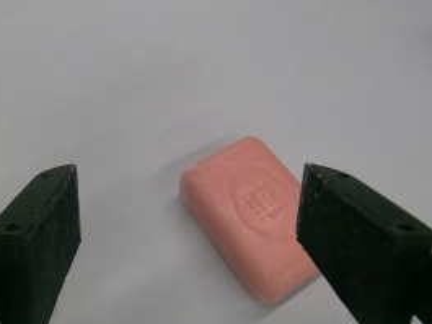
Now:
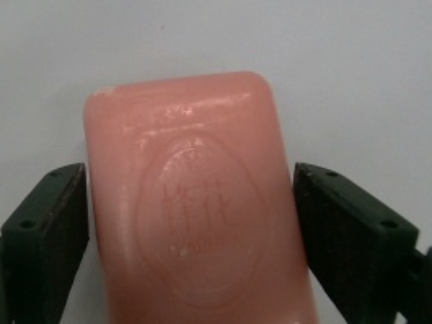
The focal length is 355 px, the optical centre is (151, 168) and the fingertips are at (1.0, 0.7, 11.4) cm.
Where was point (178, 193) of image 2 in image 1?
[250, 196]
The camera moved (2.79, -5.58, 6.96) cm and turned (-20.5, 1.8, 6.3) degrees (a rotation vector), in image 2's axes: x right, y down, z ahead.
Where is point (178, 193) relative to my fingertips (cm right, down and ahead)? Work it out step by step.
Match in image 1: (250, 196)
Lens distortion: small
With the camera's turn undone = (250, 196) rotated by (20.5, -1.8, -6.3) degrees = (237, 56)
Parallax in y = 56 - 193 = -137 px
Pixels from centre = 56 - 168 = -112 px
Depth = (focal length × move down - pixels from centre × move ahead) / parallax = (355 × (-5.58) - (-112) × 6.96) / (-137) = (-1980.9 - (-779.52)) / (-137) = -1201.38 / (-137) = 8.8 cm
Right of the camera = (x - centre x) × depth / focal length = (178 - 151) × 8.8 / 355 = 0.7 cm
Down from the camera = (y - centre y) × depth / focal length = (193 - 168) × 8.8 / 355 = 0.6 cm
Offset = (right, down, depth) - fingertips = (0.7, 0.6, 8.8) - (1.0, 0.7, 11.4) = (-0.3, -0.1, -2.6) cm
Between the fingers? yes
